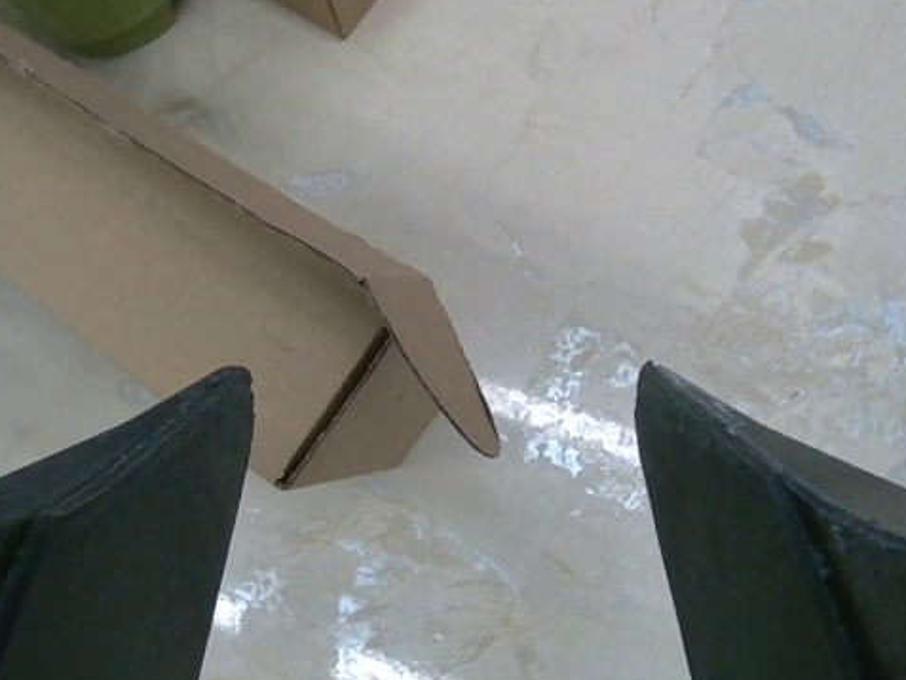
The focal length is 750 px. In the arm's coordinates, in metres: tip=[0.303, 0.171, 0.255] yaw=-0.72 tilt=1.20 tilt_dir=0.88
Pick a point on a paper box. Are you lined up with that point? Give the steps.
Paper box: at (187, 270)
Where the gripper would land if lowered vertically: (478, 478)
Gap right in the picture ~ -0.079 m
Gap up in the picture ~ 0.045 m
Picture right, in the arm's axes = (cos(yaw), sin(yaw)) = (cos(-0.72), sin(-0.72)) = (0.752, -0.659)
Picture up, in the arm's axes = (-sin(yaw), cos(yaw)) = (0.659, 0.752)
Move = gap right * picture right + gap up * picture up = -0.079 * (0.752, -0.659) + 0.045 * (0.659, 0.752) = (-0.030, 0.086) m
New position = tip + move = (0.303, 0.171) + (-0.030, 0.086) = (0.273, 0.257) m
Length of the move = sqrt((-0.030)**2 + 0.086**2) = 0.091 m
Lined up (within 0.02 m)? 0.091 >= 0.02, so no
